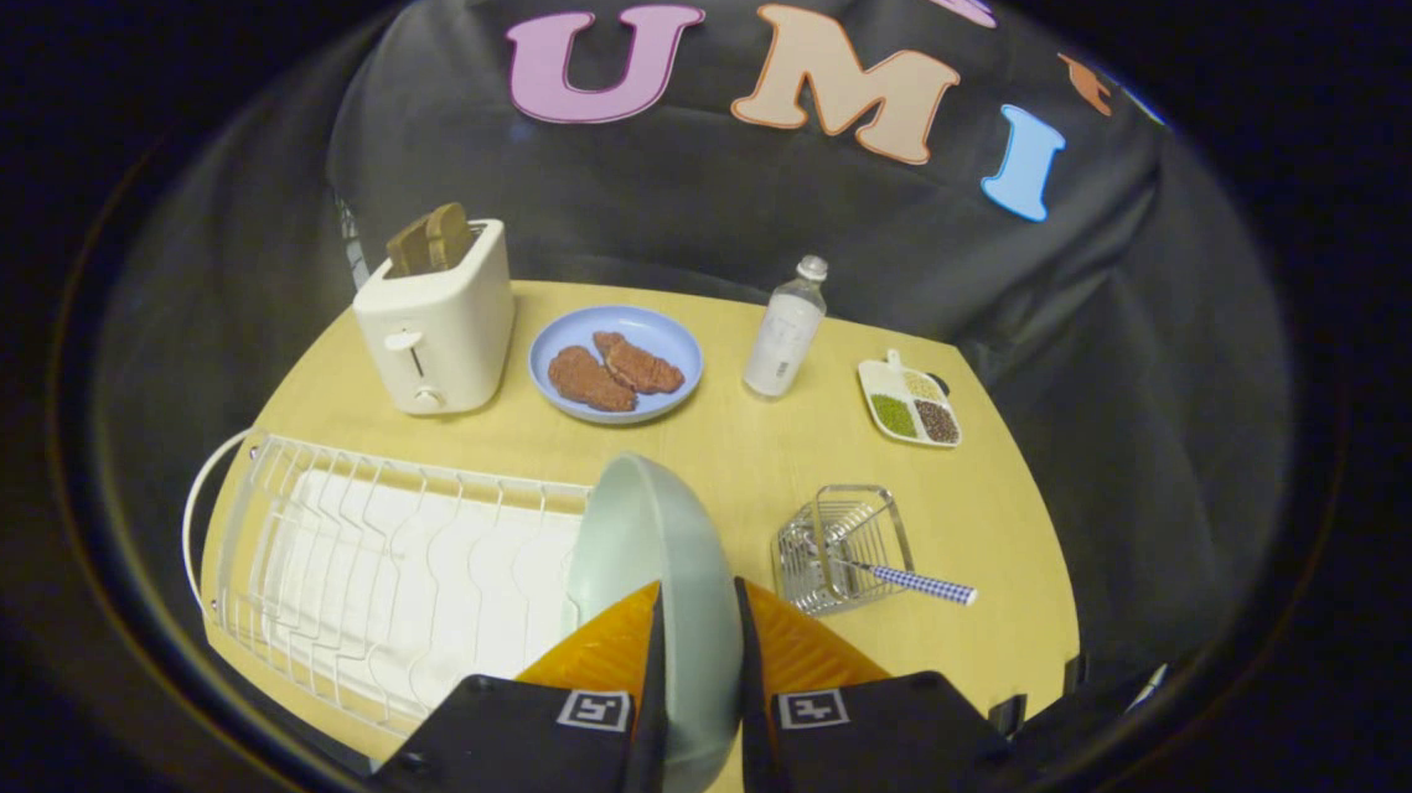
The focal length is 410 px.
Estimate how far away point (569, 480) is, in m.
0.360
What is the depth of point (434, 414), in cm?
36.7
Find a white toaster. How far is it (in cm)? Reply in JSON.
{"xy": [436, 320], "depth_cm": 28.2}
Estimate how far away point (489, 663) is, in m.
0.222
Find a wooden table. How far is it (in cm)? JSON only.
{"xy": [724, 462], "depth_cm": 41.0}
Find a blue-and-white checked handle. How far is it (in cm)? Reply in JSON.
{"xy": [916, 582], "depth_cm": 22.7}
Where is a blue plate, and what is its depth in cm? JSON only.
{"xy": [619, 321], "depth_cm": 51.2}
